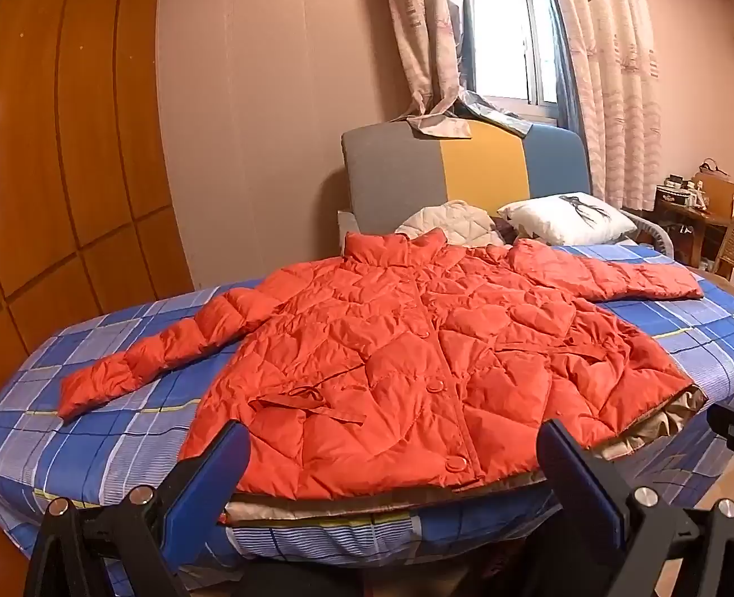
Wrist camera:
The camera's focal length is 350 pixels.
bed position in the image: <110, 446>
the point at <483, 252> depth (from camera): 66 cm.
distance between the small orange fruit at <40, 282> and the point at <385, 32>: Small orange fruit not visible.
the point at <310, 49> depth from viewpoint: 133 cm.
